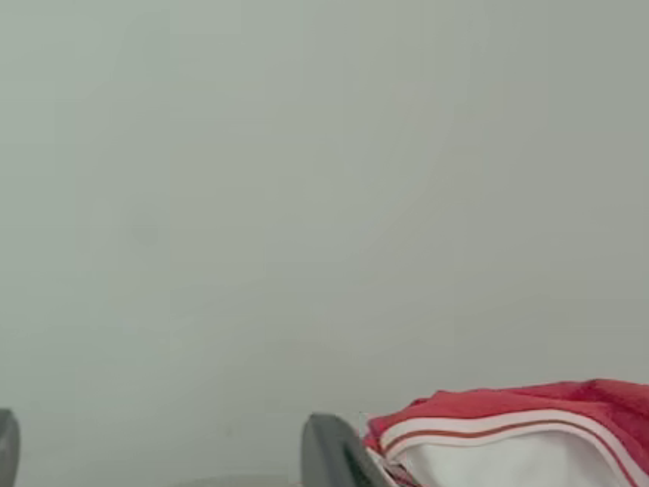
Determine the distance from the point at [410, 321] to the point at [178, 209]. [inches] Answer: 9.9 in
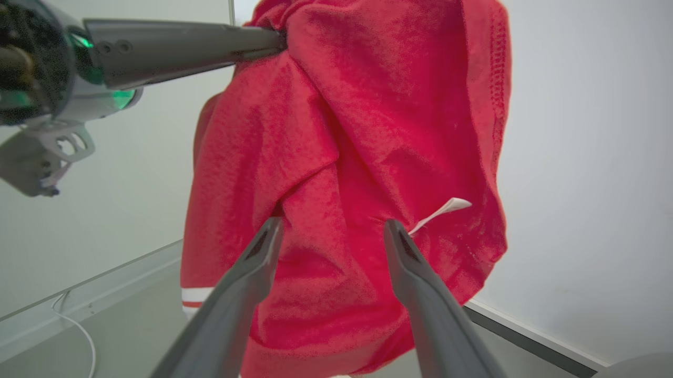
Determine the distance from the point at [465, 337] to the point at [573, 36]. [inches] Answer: 23.6 in
